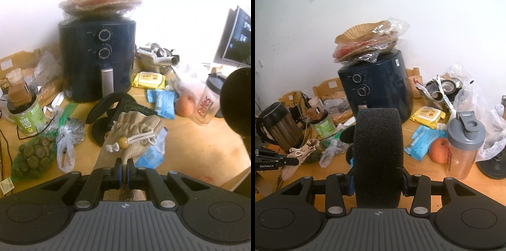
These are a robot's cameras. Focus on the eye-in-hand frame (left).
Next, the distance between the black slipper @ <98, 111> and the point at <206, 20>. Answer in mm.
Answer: Roughly 1059 mm in a straight line.
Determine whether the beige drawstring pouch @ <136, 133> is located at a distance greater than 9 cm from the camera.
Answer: yes
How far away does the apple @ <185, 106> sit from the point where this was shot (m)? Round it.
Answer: Around 0.47 m.
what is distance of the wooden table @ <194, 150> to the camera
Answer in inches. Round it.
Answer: Roughly 16 in.
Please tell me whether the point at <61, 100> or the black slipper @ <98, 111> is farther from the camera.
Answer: Looks like the point at <61, 100>.
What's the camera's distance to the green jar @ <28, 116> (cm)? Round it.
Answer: It's about 34 cm away.
